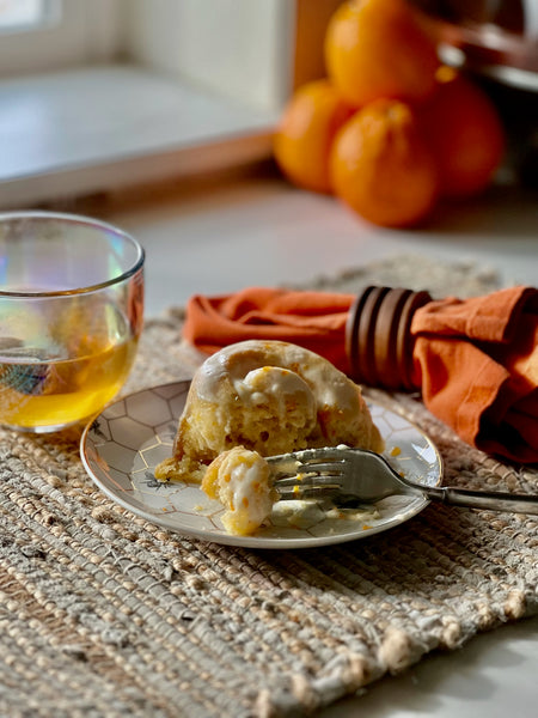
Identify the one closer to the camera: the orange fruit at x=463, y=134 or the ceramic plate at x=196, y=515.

The closer one is the ceramic plate.

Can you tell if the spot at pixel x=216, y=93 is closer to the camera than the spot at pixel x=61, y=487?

No.

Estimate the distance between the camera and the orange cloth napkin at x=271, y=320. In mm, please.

835mm or so.

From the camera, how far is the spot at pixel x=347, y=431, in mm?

Looks like 716mm.

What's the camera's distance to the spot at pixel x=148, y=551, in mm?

Maybe 686mm.

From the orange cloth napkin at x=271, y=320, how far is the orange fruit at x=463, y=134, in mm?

About 308mm.

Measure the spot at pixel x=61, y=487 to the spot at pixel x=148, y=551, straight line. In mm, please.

I get 62mm.

